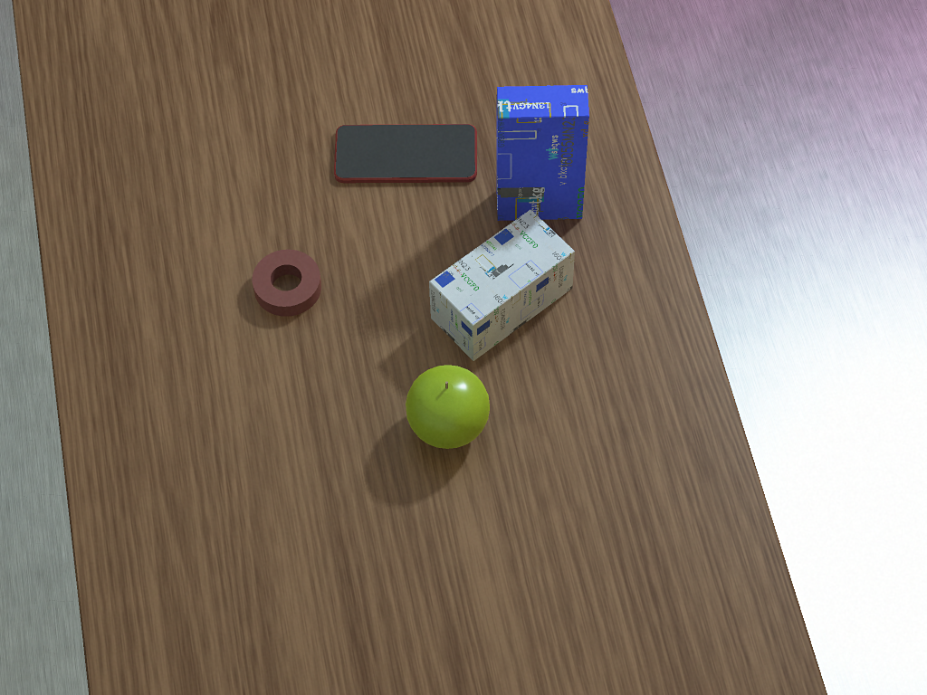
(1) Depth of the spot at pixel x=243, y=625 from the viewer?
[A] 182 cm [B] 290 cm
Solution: [A] 182 cm
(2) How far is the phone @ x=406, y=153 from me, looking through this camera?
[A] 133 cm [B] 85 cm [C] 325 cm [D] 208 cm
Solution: [D] 208 cm
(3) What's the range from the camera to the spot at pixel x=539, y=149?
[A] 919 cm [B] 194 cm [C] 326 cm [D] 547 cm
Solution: [B] 194 cm
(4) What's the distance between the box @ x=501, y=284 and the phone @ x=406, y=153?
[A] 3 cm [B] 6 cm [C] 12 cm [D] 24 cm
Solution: [D] 24 cm
